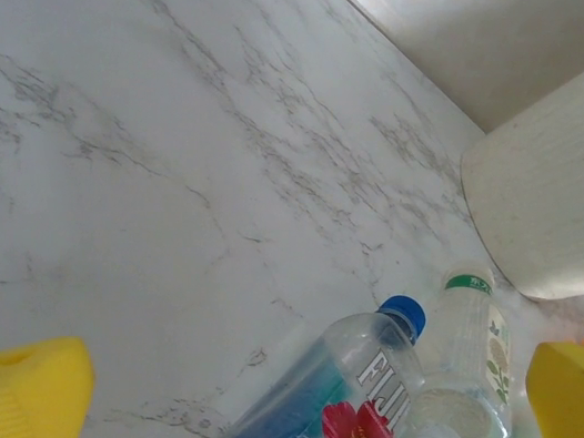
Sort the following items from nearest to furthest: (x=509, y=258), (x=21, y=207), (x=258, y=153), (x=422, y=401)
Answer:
(x=21, y=207)
(x=422, y=401)
(x=258, y=153)
(x=509, y=258)

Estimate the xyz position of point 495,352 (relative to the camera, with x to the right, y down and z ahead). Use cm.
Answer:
(13.3, 8.7, 27.6)

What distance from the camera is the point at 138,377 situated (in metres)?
0.193

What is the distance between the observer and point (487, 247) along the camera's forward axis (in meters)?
0.476

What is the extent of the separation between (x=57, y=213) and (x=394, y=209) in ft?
0.896

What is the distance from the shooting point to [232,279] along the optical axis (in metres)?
0.246

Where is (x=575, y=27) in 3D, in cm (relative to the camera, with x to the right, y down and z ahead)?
(33.6, -22.7, 50.4)

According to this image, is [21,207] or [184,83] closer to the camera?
[21,207]

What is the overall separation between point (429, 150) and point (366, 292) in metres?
0.233

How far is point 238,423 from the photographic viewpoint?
21.1 centimetres

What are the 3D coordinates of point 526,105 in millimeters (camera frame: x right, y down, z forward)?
(332, -160, 603)

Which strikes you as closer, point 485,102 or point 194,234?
point 194,234

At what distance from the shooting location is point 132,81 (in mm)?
257

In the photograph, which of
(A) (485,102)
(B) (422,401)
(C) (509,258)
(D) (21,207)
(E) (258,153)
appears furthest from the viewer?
(A) (485,102)

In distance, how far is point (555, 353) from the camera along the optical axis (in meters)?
0.085

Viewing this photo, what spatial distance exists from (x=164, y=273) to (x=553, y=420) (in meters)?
0.181

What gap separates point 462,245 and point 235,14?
307 millimetres

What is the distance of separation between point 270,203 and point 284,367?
10.5 centimetres

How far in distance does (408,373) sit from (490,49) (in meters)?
0.472

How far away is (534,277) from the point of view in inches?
18.22

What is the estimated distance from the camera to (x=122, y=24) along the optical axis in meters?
0.270

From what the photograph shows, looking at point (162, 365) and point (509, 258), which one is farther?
point (509, 258)

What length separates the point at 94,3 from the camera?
262 millimetres
